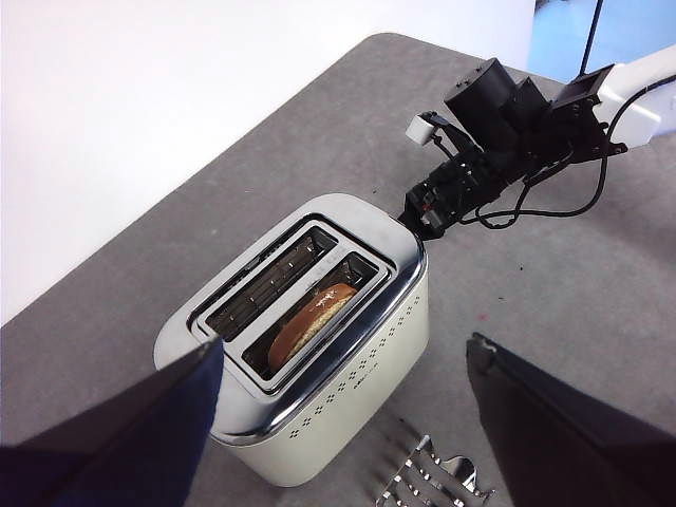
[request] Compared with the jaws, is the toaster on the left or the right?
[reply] left
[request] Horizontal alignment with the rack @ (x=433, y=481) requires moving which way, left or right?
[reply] right
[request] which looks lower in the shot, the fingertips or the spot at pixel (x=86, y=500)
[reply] the spot at pixel (x=86, y=500)
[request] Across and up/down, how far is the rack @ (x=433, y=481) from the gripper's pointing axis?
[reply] right 0.089m, down 0.314m
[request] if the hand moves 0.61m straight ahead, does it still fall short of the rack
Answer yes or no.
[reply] no
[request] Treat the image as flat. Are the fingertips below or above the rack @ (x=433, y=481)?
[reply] above
